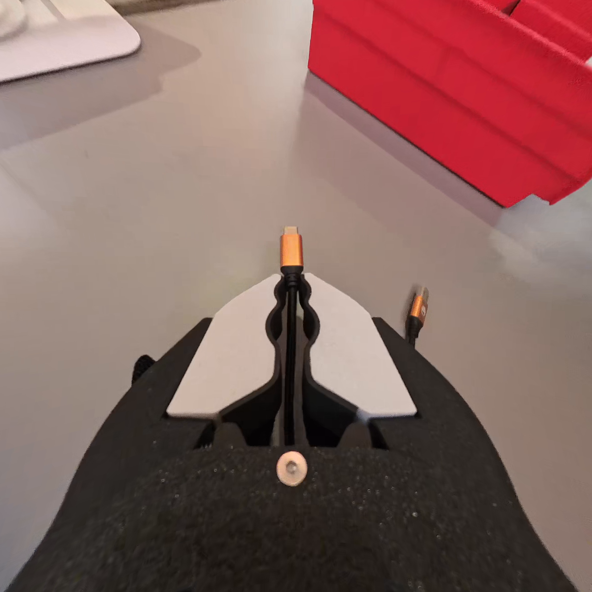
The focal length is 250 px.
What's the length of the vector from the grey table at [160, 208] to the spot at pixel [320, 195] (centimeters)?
approximately 12.6cm
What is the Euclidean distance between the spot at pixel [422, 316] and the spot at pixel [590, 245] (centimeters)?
approximately 24.2cm
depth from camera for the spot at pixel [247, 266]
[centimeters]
approximately 17.7cm
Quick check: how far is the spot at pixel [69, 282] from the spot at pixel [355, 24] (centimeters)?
approximately 30.8cm
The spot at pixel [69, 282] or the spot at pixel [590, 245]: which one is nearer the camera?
the spot at pixel [69, 282]
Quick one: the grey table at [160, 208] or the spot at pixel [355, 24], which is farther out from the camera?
the spot at pixel [355, 24]
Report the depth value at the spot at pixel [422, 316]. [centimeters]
approximately 17.8cm
